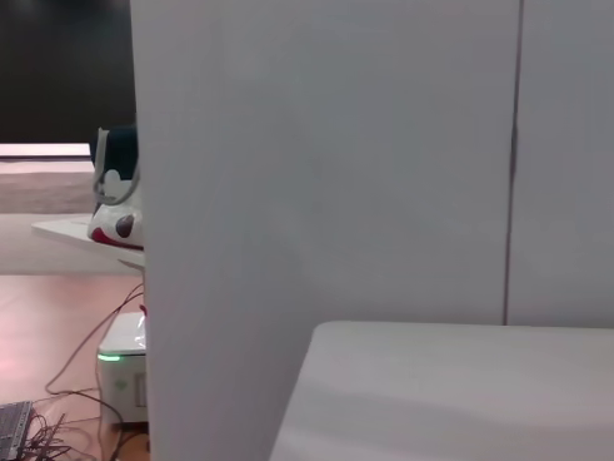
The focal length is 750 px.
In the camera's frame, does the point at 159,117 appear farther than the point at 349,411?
Yes

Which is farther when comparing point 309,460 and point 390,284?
point 390,284

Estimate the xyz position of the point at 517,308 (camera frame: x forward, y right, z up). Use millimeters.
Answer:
(767, 213, -79)

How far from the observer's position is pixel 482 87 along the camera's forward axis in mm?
721

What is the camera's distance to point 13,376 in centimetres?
256.0

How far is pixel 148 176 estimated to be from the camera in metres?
0.785

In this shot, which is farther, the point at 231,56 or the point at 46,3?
the point at 46,3

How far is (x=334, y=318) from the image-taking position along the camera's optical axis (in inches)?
31.14

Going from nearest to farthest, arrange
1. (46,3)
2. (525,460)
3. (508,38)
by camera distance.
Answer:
(525,460), (508,38), (46,3)

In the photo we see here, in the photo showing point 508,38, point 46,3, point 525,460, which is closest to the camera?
point 525,460

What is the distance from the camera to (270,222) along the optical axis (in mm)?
779

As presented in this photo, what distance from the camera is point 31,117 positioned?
5.294 meters

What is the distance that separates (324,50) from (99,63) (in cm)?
472.3

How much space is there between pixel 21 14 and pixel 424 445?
17.372ft

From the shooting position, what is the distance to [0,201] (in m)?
4.908

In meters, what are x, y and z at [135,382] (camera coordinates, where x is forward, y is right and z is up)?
(2.206, -0.492, -0.437)

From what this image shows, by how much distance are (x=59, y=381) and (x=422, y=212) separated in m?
2.055

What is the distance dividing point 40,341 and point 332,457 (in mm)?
2590

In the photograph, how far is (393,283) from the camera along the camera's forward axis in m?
0.778

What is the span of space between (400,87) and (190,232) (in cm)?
26.2

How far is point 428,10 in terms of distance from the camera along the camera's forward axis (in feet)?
2.326

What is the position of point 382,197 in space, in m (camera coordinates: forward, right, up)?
(0.759, 0.076, 0.033)

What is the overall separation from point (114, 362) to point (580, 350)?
1.754m
